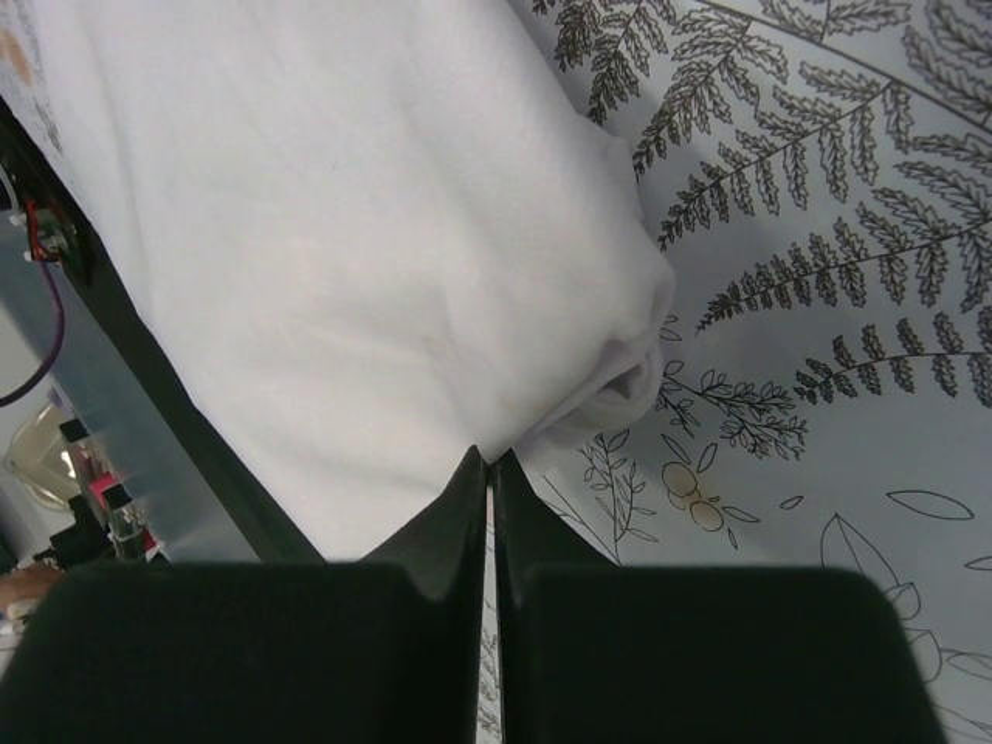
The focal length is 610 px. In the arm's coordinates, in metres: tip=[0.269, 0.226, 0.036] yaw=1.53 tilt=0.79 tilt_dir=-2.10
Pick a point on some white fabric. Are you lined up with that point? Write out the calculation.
White fabric: at (315, 182)
Going straight down, the gripper lands at: (549, 416)
Gap right in the image ≈ -0.064 m
Gap up in the image ≈ 0.056 m
Image right, in the arm's axes = (cos(yaw), sin(yaw)) = (cos(1.53), sin(1.53)) = (0.041, 0.999)
Image up, in the arm's axes = (-sin(yaw), cos(yaw)) = (-0.999, 0.041)
Move = gap right × image right + gap up × image up = -0.064 × (0.041, 0.999) + 0.056 × (-0.999, 0.041) = (-0.059, -0.062) m
Goal = tip + move = (0.269, 0.226) + (-0.059, -0.062) = (0.210, 0.164) m
Length of the move = √((-0.059)² + (-0.062)²) = 0.086 m
Lined up (within 0.02 m)? 0.086 ≥ 0.02, so no
